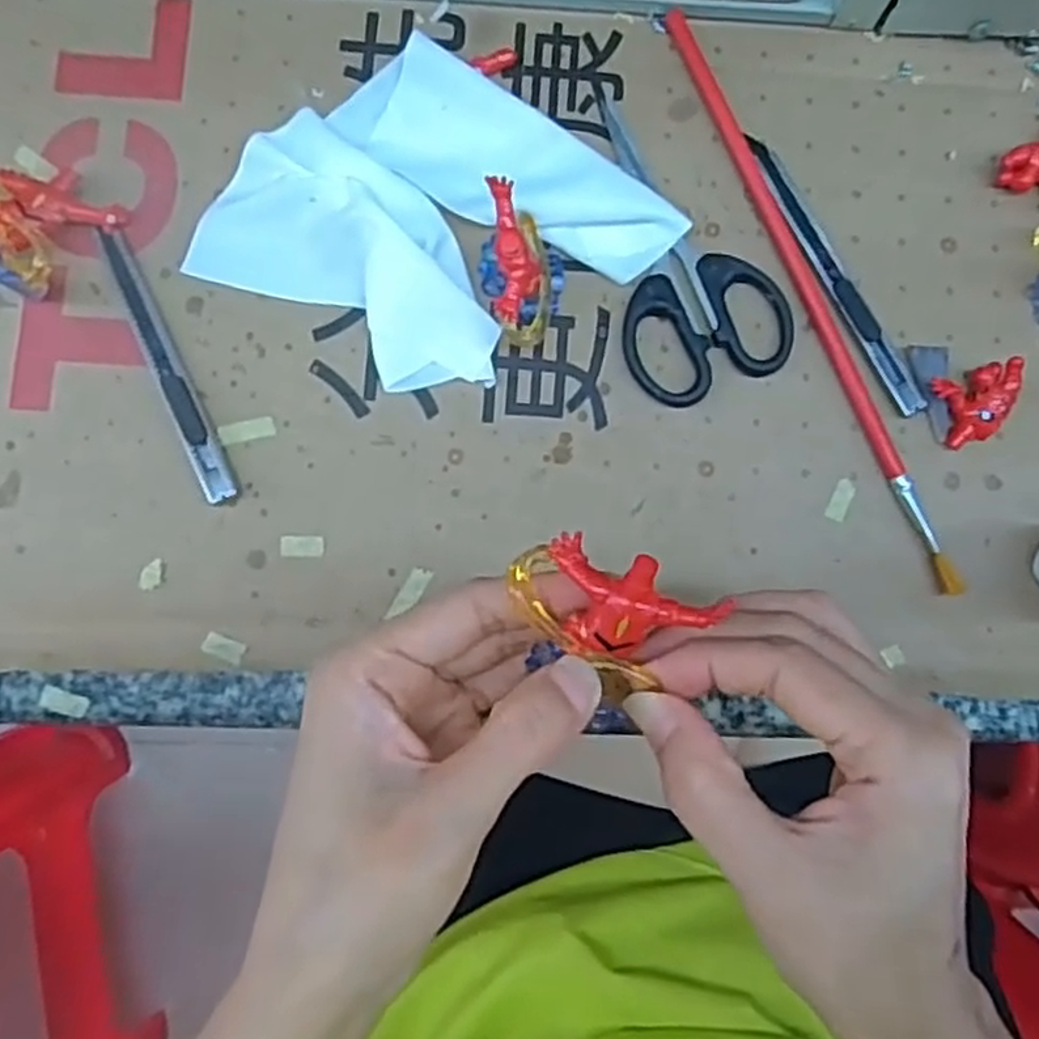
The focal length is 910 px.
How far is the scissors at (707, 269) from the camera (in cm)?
37.0
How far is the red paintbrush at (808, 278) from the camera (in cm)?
36.9
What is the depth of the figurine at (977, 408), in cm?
36.7
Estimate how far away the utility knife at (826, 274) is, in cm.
37.5
